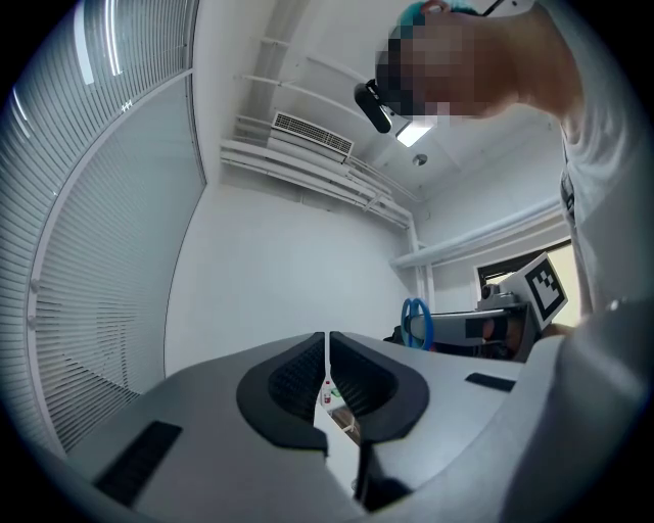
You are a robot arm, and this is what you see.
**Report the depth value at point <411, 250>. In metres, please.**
Its depth is about 2.256 m.

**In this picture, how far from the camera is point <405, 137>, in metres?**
Maybe 1.219 m.

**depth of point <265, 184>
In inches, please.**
Looks like 75.0 in.

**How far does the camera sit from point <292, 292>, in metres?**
Close to 1.645 m.

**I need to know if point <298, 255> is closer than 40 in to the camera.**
No

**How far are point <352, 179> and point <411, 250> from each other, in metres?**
About 1.412 m.

